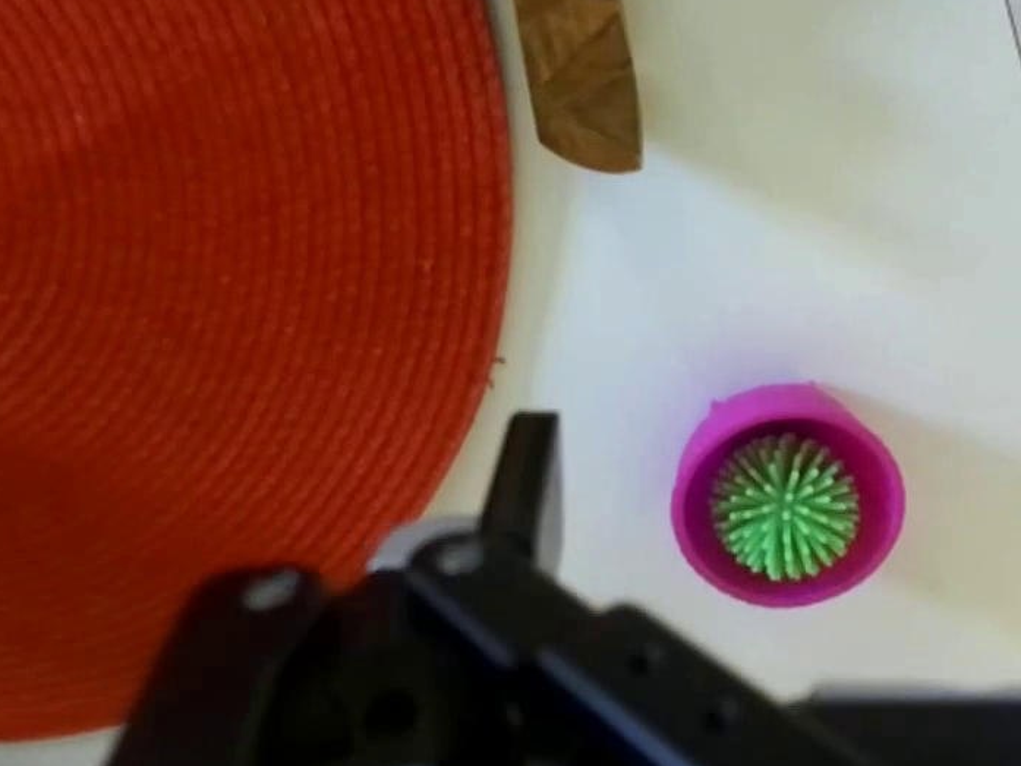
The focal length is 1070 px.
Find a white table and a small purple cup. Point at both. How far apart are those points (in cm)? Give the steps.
White table: pixel (822, 267), depth ≈ 29.5 cm
Small purple cup: pixel (788, 403), depth ≈ 28.1 cm
Offset across the image ≈ 3.8 cm
Depth offset = 29.5 - 28.1 = 1.4 cm
Distance = √(offset across the image² + depth offset²) = √(3.8² + 1.4²) = 4.0 cm
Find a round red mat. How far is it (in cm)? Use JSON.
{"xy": [75, 164], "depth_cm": 27.9}
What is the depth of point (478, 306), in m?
0.295
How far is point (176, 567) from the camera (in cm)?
32.3
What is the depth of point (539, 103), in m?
0.255
